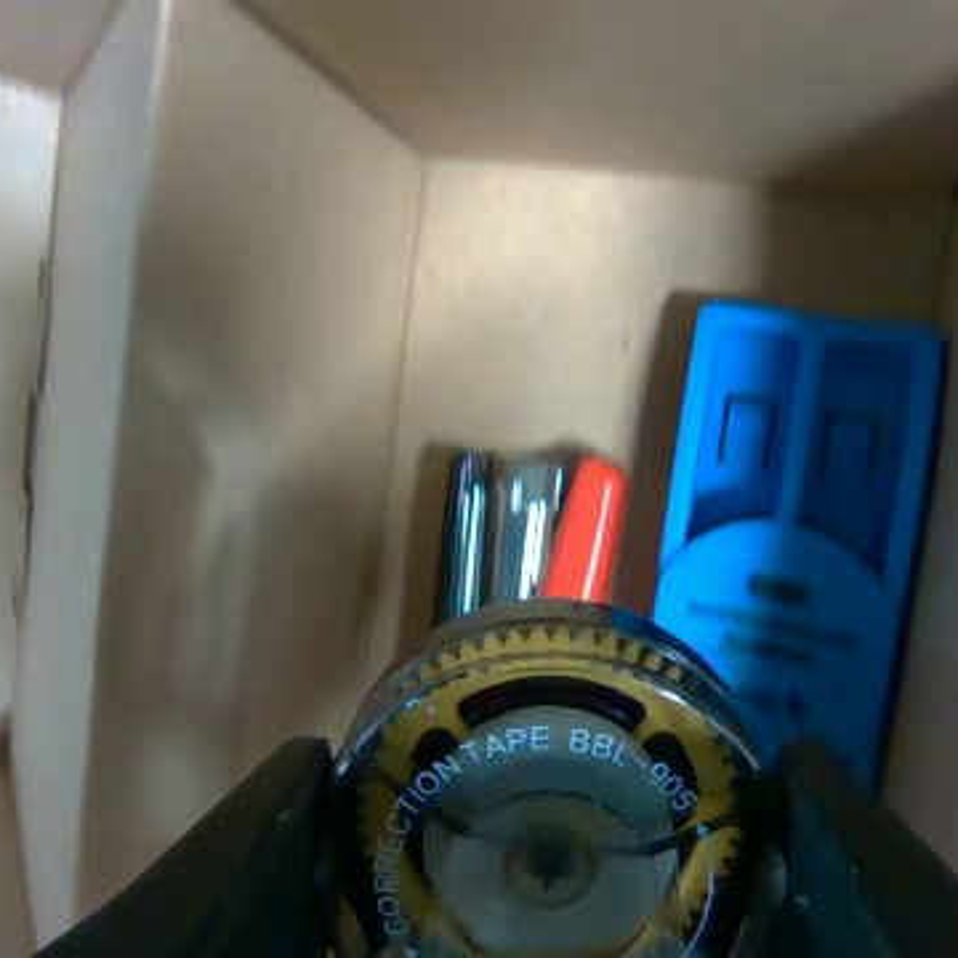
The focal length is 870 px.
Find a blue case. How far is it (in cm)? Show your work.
Location: (812, 389)
Edges: (666, 516), (913, 557)
Span in the image = sqrt((913 - 666)^2 + (557 - 516)^2) = 250 px
Real span: about 5.1 cm
Distance = focal length * real span / span in the image = 870 * 5.1 / 250 = 17.7 cm
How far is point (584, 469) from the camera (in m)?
0.198
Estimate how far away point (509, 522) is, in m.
0.204
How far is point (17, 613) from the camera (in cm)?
25.8
